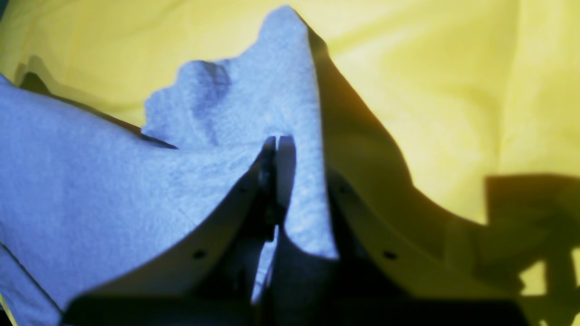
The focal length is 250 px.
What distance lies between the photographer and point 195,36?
0.228 m

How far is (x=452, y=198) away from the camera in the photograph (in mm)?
133

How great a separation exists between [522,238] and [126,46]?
0.370 meters

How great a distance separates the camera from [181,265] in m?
0.054

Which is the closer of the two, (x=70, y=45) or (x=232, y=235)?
(x=232, y=235)

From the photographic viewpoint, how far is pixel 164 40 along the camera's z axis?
24.6cm

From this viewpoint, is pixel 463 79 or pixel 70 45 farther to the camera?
pixel 70 45

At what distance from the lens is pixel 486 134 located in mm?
130

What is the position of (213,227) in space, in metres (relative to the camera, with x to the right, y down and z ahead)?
(-0.021, 0.017, 0.067)

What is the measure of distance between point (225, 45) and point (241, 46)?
0.017 metres

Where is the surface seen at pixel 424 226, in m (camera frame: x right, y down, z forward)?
(0.070, 0.033, 0.130)

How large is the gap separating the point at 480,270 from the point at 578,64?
4.31 inches

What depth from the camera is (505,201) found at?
12.5cm

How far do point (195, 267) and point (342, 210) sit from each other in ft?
0.141

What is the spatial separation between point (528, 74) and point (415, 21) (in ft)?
0.216

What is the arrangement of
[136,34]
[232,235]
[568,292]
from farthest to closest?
[136,34] > [568,292] > [232,235]

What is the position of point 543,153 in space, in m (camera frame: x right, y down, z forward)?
(0.123, -0.005, 0.120)

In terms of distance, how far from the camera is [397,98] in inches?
5.87

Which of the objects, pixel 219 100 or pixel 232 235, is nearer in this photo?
pixel 232 235

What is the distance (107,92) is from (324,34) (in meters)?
0.254

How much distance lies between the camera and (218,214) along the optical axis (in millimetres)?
73

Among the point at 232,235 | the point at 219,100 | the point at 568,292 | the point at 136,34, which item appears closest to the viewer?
the point at 232,235

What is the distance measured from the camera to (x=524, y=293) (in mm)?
119
